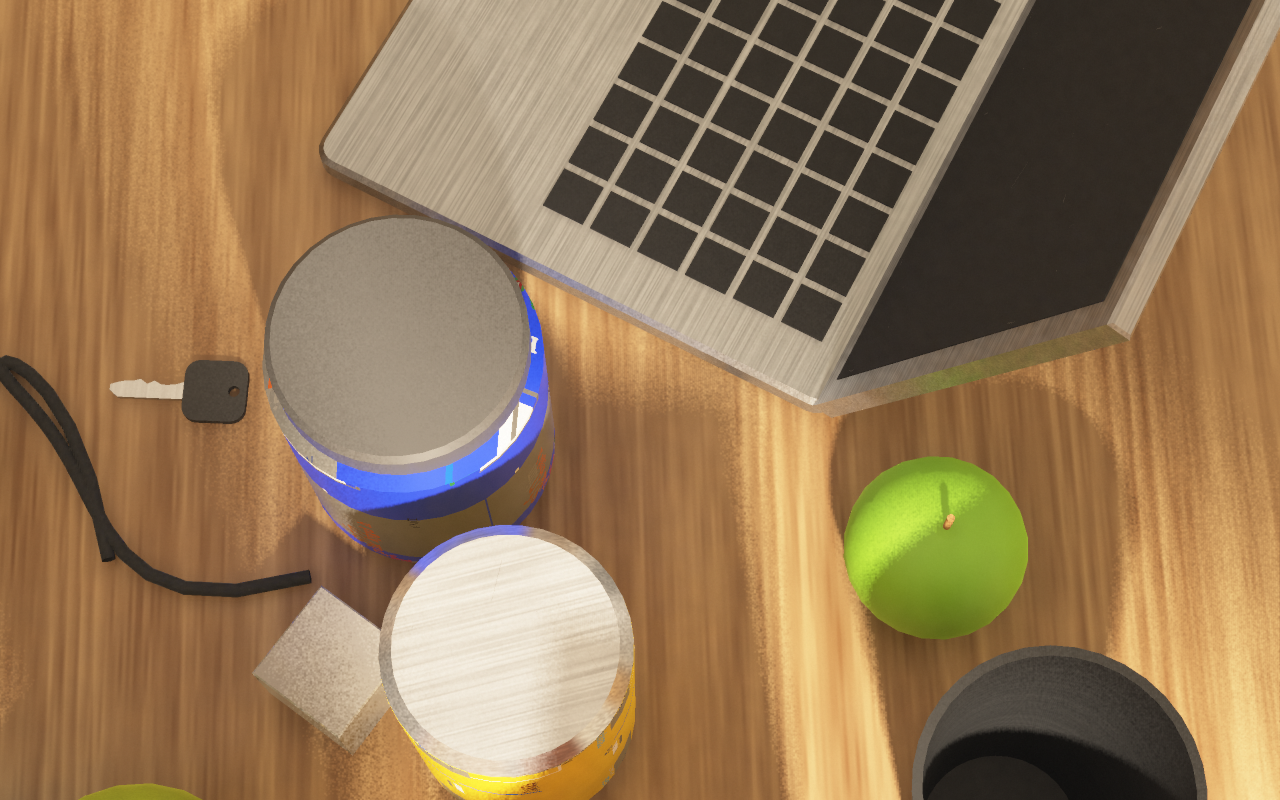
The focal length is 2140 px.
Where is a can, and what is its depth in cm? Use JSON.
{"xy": [511, 666], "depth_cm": 61.5}
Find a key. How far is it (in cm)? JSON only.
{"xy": [198, 391], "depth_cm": 75.4}
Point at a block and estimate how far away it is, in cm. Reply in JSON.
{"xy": [329, 670], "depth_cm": 69.0}
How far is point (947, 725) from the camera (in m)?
0.637
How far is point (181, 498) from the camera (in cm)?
74.5
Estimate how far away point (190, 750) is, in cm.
71.8
